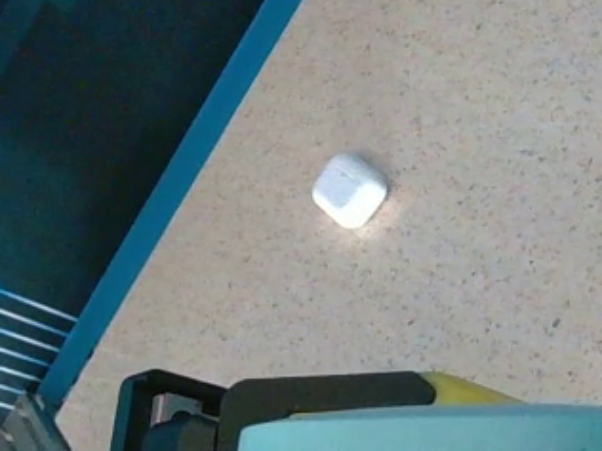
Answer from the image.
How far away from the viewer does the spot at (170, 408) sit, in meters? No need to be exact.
0.15 meters.
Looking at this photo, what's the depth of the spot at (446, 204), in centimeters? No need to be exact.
Around 48 centimeters.
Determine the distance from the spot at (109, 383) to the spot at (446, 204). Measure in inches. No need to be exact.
Roughly 14 inches.
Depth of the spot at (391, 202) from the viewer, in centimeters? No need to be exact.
Somewhere near 51 centimeters.
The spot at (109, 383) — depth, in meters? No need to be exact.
It's roughly 0.65 meters from the lens.
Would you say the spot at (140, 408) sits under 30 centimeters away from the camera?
yes
